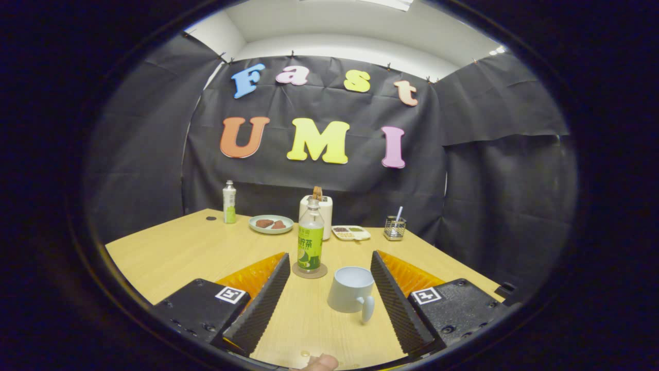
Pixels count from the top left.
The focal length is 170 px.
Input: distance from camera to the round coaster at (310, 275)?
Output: 14.0 inches from the camera.
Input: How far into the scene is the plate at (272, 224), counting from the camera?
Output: Close to 28.0 inches.
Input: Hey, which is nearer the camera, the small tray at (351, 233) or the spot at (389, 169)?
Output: The small tray at (351, 233) sits closer.
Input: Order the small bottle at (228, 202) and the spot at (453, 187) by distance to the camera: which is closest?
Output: The small bottle at (228, 202) is nearer the lens.
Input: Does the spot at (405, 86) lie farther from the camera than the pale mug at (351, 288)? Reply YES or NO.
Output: YES
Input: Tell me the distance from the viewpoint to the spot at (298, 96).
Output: Maybe 35.2 inches.
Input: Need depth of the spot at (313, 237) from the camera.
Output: It's about 14.8 inches away.
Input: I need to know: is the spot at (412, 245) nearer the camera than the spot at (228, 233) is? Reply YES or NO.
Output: NO
